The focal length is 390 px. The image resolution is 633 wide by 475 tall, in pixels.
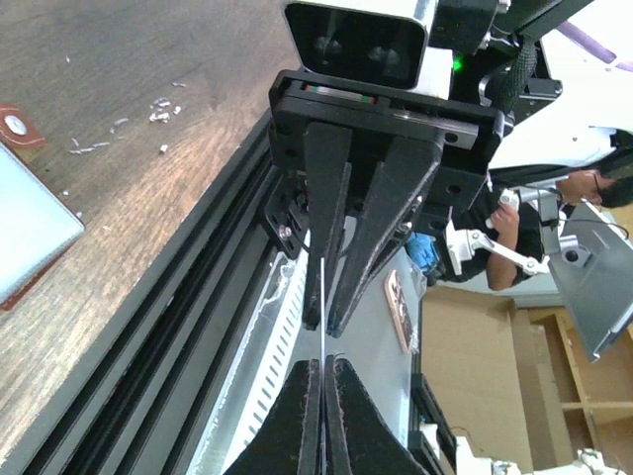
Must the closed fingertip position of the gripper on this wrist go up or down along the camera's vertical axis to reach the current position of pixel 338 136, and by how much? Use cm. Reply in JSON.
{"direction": "up", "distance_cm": 7.6}

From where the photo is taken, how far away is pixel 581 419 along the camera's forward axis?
297.9 cm

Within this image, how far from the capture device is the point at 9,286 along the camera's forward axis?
169 mm

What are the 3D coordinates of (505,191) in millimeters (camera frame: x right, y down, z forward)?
(347, -93, 722)

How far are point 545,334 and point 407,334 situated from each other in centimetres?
320.0

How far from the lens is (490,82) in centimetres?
23.5

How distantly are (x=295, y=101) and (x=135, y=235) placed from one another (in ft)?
0.50

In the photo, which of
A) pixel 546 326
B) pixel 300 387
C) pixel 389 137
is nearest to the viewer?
pixel 300 387

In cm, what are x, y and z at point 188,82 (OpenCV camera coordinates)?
(-11.2, -13.4, 32.7)

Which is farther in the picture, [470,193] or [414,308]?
[414,308]

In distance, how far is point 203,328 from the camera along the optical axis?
28.4cm

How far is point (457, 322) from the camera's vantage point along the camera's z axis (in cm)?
340.1

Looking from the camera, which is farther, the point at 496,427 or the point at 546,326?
the point at 546,326

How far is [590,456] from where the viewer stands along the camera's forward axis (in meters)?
0.65

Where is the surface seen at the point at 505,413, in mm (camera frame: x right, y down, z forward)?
(1368, 1270, 2830)

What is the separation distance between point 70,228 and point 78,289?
45 mm

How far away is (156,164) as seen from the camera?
278mm

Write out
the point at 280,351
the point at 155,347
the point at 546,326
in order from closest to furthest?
the point at 155,347 → the point at 280,351 → the point at 546,326

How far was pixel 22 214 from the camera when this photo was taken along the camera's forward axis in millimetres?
168

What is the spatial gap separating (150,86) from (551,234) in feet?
2.61

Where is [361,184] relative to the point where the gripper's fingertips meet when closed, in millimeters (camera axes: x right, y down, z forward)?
(19, -61, 86)

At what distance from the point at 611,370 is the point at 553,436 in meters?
0.77

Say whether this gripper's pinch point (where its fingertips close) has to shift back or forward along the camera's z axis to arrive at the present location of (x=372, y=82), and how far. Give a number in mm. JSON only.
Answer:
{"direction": "forward", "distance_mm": 43}

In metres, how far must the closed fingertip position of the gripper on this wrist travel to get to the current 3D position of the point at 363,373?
0.47

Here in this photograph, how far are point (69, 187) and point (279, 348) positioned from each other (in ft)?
0.73

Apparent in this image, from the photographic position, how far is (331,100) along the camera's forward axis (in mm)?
160

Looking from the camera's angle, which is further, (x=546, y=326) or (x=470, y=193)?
(x=546, y=326)
